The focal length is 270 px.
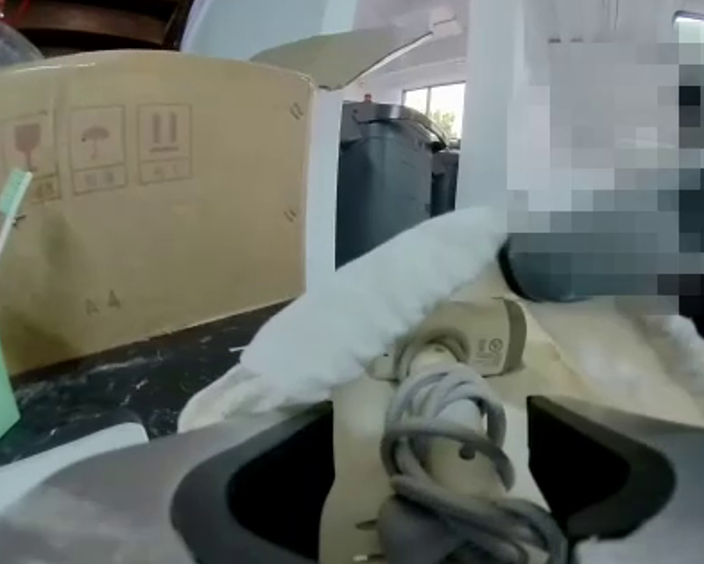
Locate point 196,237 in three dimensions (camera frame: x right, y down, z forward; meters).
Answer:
(-0.162, -0.043, 0.272)

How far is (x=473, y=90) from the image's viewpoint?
3.197ft

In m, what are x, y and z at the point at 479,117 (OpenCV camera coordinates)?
(0.538, -0.749, 0.988)

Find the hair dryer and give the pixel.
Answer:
(475,337)

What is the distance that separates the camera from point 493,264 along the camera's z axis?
72 millimetres

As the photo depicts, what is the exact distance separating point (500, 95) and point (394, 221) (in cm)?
77.4

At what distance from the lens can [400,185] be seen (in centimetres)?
88.8

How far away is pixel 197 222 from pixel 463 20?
173.84 inches

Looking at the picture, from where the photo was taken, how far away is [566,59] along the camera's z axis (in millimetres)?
1444

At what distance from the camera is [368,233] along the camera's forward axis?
2.774 feet

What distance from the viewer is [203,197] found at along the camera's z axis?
261 millimetres

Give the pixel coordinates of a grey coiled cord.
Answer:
[436, 427]

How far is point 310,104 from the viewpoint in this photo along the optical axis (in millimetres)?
289

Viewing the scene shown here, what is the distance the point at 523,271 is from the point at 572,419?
57 mm

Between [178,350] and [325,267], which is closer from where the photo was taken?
[178,350]

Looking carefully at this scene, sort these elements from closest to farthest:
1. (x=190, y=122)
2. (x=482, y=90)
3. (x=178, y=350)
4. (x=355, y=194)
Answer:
(x=190, y=122) < (x=178, y=350) < (x=355, y=194) < (x=482, y=90)

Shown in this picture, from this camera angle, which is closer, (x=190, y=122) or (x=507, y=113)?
(x=190, y=122)

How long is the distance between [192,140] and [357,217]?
0.641 metres

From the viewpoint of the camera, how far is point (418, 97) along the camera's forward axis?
4.280 metres
